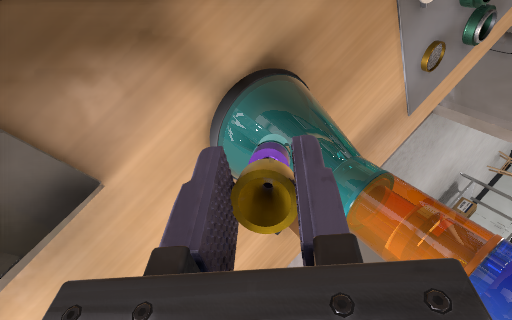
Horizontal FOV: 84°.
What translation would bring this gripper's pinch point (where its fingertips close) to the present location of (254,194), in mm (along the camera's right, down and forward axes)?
(-4, 10, 3)

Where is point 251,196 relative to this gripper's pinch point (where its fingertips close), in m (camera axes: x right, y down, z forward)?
(-0.006, 0.011, 0.001)

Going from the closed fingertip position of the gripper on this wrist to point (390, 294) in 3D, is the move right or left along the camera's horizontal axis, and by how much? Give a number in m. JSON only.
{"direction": "right", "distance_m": 0.023}

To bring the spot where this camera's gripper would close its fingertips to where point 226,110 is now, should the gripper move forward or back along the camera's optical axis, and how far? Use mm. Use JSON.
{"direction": "forward", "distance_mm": 118}

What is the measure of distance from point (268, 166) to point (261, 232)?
1.17 inches

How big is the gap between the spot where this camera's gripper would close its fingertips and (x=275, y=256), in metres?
0.367

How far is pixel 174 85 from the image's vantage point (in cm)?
22.7

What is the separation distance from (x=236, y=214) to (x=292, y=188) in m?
0.028

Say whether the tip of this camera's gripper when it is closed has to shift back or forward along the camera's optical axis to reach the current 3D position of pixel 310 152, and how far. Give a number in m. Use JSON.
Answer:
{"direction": "back", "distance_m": 0.026}

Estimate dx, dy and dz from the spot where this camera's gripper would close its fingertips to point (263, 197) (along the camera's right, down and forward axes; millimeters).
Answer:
(0, 12, 7)

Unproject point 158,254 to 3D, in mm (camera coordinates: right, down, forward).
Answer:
(-28, 27, 81)

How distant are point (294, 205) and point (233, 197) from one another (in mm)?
26

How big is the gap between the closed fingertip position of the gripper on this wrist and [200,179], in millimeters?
36

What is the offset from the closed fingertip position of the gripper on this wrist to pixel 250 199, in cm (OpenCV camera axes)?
(-0.6, 1.2, 0.0)

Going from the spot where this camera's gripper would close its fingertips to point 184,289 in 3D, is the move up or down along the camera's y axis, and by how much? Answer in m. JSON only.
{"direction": "down", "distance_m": 0.024}

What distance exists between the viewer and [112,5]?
179mm

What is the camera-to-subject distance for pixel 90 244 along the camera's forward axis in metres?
0.256

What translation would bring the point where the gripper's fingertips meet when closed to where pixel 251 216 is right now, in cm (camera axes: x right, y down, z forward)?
(-0.6, 1.9, -0.4)

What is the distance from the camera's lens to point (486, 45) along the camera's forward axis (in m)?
0.524

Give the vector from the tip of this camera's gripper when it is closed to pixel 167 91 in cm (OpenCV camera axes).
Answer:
(-7.4, -6.1, 9.5)
